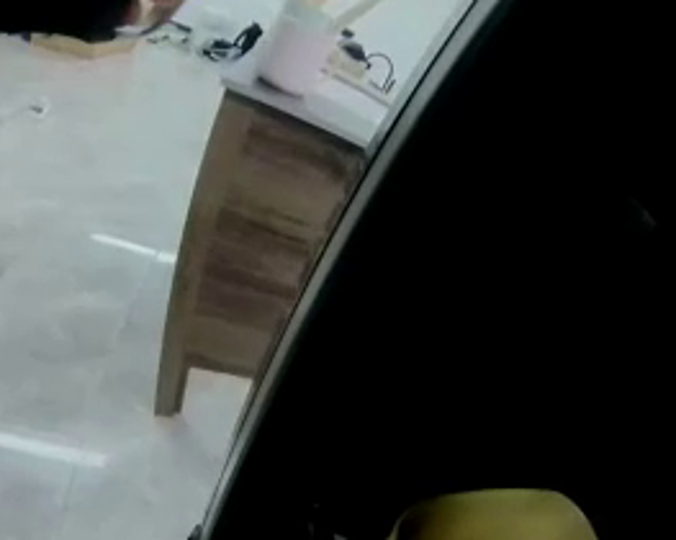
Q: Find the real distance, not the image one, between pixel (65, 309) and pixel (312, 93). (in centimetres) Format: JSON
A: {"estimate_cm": 105.7}
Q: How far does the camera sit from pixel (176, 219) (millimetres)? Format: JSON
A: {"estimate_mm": 1778}
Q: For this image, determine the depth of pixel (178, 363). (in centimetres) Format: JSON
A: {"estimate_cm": 92.1}
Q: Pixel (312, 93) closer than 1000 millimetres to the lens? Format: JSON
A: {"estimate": true}
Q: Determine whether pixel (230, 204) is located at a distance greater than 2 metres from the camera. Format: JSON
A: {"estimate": false}
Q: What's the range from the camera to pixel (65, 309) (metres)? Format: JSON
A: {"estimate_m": 1.191}
